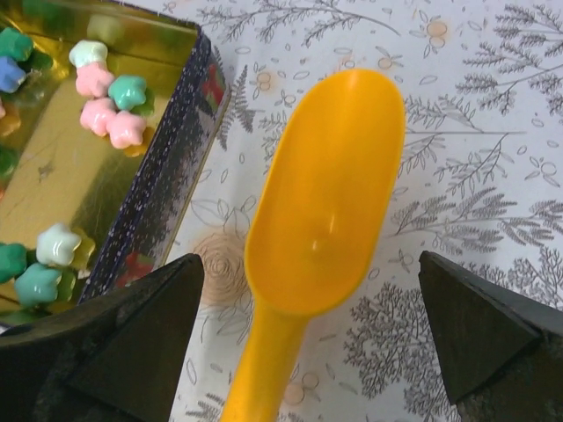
Which would the camera see as farther away: the counter at x=507, y=131 or the surface at x=229, y=55?
[a] the surface at x=229, y=55 [b] the counter at x=507, y=131
[a]
What margin of depth does the surface at x=93, y=177 have over the surface at x=139, y=394?
[a] 143 mm [b] 98 mm [c] 67 mm
[a]
Identify whichever of the surface at x=177, y=120 and the surface at x=391, y=59 lies farther from the camera.
[a] the surface at x=391, y=59 [b] the surface at x=177, y=120
[a]
Checking: how far is the surface at x=191, y=244 from my camera right now?
[a] 485 mm [b] 49 mm [c] 105 mm [d] 226 mm
[d]
